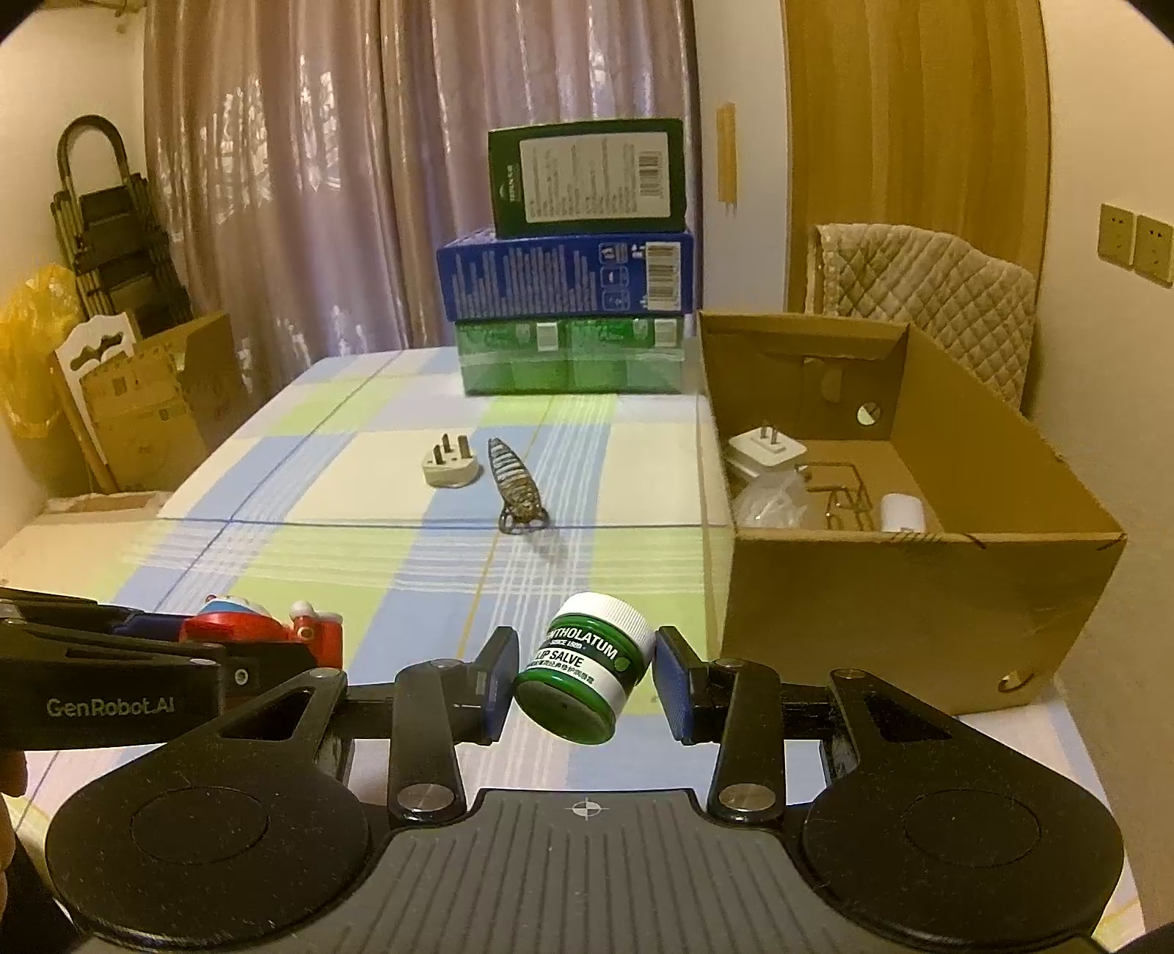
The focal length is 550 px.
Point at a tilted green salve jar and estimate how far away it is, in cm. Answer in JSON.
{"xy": [582, 664], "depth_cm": 12.3}
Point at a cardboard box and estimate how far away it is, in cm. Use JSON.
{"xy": [919, 588], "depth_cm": 19.8}
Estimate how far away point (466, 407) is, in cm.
62.8
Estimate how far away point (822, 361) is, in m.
0.468
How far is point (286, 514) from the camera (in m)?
0.471
